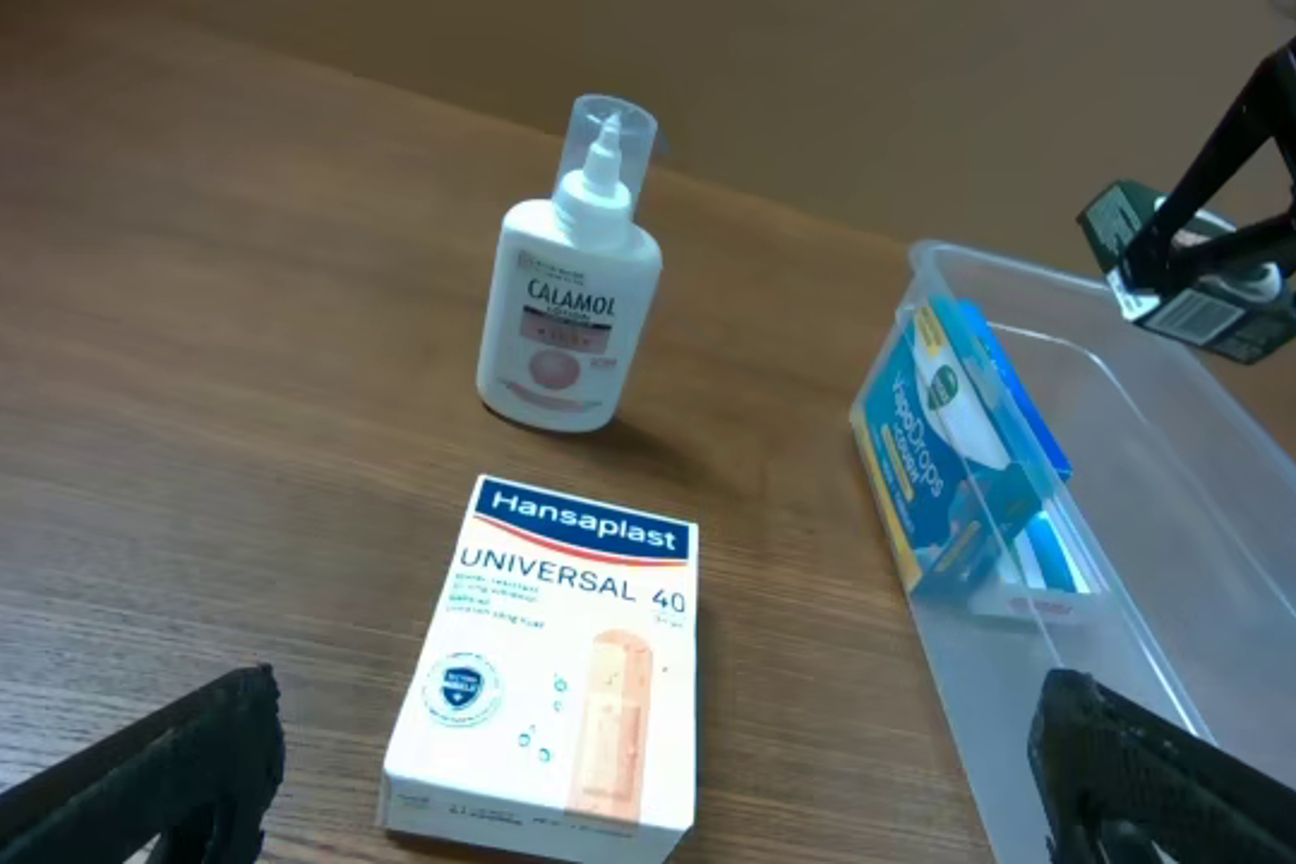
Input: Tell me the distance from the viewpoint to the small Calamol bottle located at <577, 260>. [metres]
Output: 0.287 m.
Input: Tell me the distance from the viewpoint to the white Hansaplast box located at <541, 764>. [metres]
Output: 0.203 m.
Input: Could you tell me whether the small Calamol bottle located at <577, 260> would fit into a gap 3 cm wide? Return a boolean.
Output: False
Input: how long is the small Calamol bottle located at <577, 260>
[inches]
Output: 5.4 in.
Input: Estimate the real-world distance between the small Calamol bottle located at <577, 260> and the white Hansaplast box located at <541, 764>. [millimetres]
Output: 172 mm.
